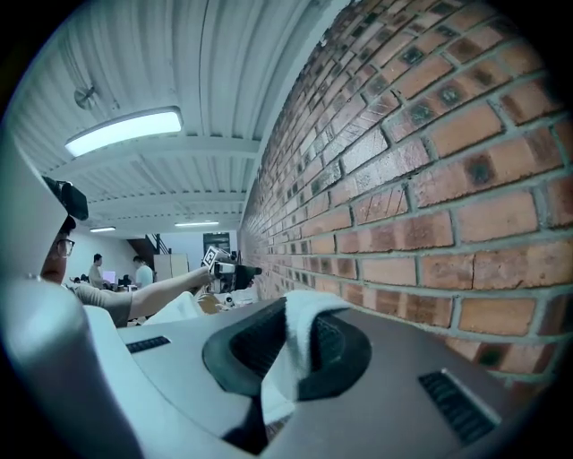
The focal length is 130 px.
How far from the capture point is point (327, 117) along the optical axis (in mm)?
320

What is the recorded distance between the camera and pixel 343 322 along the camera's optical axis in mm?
69

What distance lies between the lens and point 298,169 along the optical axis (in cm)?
50.1

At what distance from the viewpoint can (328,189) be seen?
1.165 ft

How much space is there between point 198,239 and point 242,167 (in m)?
4.625

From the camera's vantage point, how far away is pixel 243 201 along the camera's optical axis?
9.067ft

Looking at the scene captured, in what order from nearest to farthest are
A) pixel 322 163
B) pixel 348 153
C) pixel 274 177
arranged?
1. pixel 348 153
2. pixel 322 163
3. pixel 274 177

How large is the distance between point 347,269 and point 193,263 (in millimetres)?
6557

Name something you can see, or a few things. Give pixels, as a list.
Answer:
- ribbed metal ceiling (179, 54)

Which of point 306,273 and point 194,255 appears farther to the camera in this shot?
point 194,255

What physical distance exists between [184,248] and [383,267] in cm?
665.9

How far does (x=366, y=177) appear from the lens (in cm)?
24.1

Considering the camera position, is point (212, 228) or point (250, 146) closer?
point (250, 146)

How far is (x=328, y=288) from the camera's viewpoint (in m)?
0.369

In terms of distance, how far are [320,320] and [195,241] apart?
6.394 m

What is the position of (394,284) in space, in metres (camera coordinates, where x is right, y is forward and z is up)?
(0.183, 0.195, -0.092)

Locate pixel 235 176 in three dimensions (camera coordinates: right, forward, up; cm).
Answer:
(-90.1, 207.7, 92.9)

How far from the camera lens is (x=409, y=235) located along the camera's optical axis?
0.174 m
